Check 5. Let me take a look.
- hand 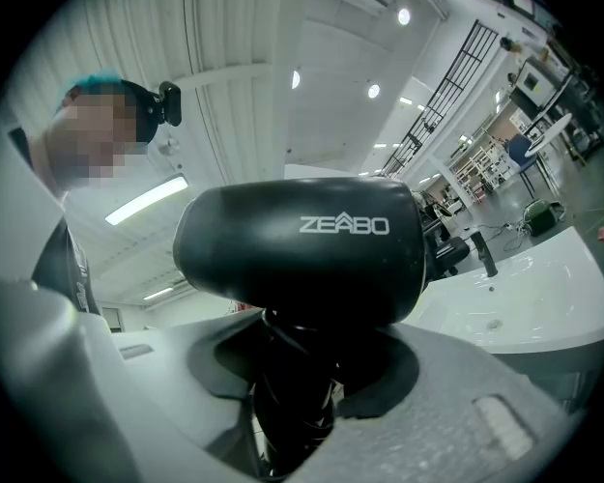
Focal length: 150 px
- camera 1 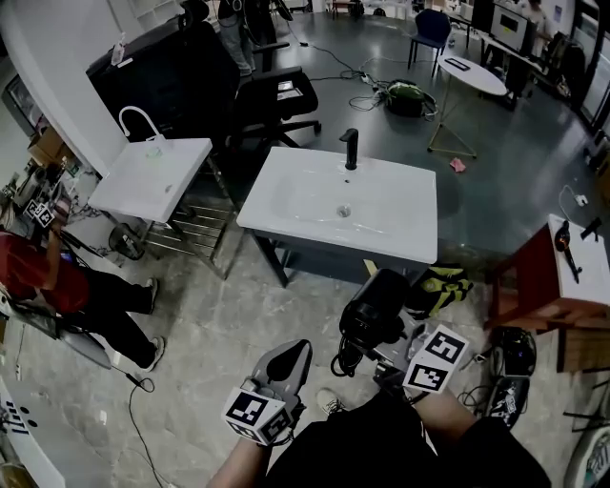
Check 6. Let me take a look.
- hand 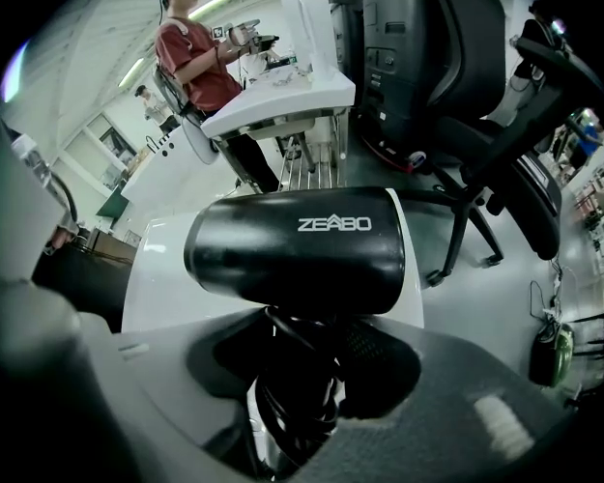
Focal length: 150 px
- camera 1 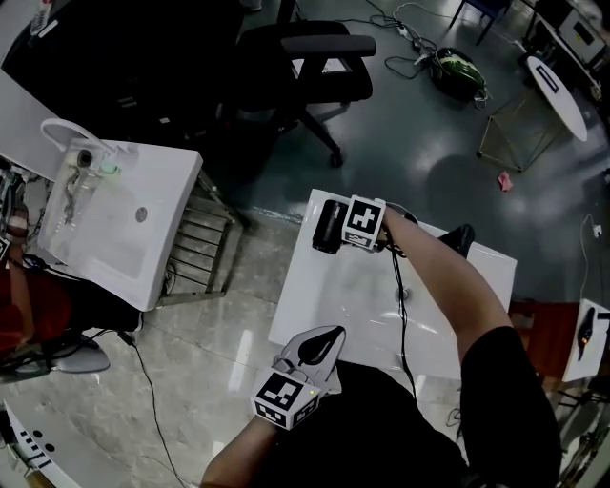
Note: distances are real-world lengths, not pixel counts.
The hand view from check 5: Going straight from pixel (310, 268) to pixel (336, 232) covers 0.02 metres.
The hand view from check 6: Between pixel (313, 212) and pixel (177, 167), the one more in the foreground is pixel (313, 212).
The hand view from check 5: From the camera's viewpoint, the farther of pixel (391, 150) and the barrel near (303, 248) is pixel (391, 150).
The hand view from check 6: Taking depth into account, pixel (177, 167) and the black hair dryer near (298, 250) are 2.52 metres apart.
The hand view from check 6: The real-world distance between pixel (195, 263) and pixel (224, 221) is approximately 0.03 metres.
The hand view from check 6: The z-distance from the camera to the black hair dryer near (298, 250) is 0.07 metres.
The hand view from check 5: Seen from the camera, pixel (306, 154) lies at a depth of 4.96 metres.
